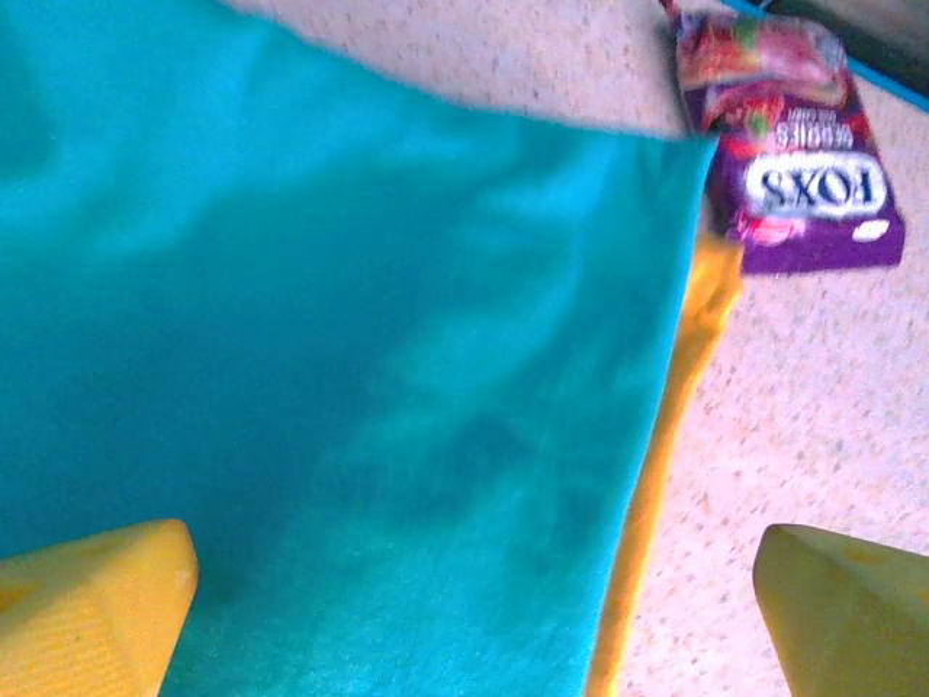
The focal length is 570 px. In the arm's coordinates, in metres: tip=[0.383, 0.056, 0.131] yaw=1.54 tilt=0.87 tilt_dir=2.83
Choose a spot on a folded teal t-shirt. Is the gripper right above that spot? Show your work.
Folded teal t-shirt: at (334, 349)
Going straight down, the gripper lands at: (428, 555)
Error right in the picture ≈ -0.023 m
Error up in the picture ≈ 0.044 m
Picture right, in the arm's axes = (cos(yaw), sin(yaw)) = (cos(1.54), sin(1.54)) = (0.031, 1.000)
Picture up, in the arm's axes = (-sin(yaw), cos(yaw)) = (-1.000, 0.031)
Move = error right × picture right + error up × picture up = -0.023 × (0.031, 1.000) + 0.044 × (-1.000, 0.031) = (-0.045, -0.022) m
New position = tip + move = (0.383, 0.056) + (-0.045, -0.022) = (0.338, 0.034) m
Length of the move = √((-0.045)² + (-0.022)²) = 0.050 m
Lined up (within 0.02 m)? 0.050 ≥ 0.02, so no
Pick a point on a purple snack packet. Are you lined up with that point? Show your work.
Purple snack packet: at (784, 145)
Going straight down, the gripper lands at: (428, 555)
Error right in the picture ≈ 0.199 m
Error up in the picture ≈ 0.203 m
Picture right, in the arm's axes = (cos(yaw), sin(yaw)) = (cos(1.54), sin(1.54)) = (0.031, 1.000)
Picture up, in the arm's axes = (-sin(yaw), cos(yaw)) = (-1.000, 0.031)
Move = error right × picture right + error up × picture up = 0.199 × (0.031, 1.000) + 0.203 × (-1.000, 0.031) = (-0.197, 0.205) m
New position = tip + move = (0.383, 0.056) + (-0.197, 0.205) = (0.186, 0.261) m
Length of the move = √((-0.197)² + 0.205²) = 0.284 m
Lined up (within 0.02 m)? 0.284 ≥ 0.02, so no
